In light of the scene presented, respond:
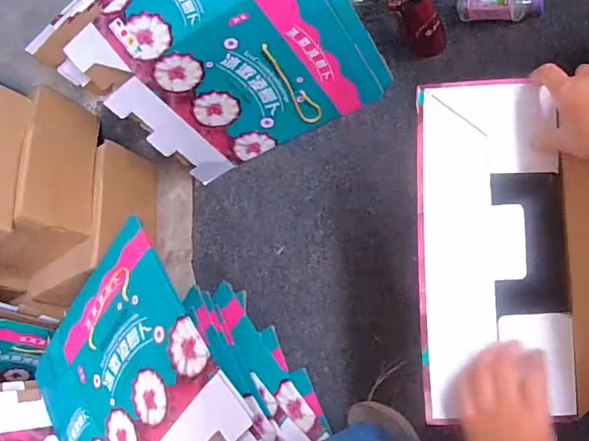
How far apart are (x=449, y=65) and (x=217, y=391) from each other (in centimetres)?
71.8

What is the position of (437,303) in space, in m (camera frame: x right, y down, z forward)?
(0.129, 0.076, 0.432)

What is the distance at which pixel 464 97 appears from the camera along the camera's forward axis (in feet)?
1.506

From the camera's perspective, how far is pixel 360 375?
32.71 inches

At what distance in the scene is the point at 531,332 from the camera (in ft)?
1.275

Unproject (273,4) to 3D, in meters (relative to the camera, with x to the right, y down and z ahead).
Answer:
(-0.064, -0.348, 0.774)

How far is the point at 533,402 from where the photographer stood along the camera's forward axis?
1.071 feet

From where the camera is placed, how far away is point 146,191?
4.147ft

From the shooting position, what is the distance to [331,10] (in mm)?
788

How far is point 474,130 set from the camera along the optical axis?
44.5cm

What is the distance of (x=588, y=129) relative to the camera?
12.53 inches

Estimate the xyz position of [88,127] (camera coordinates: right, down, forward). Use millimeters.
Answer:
(-550, -236, 1182)

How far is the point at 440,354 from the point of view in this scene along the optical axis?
422 mm
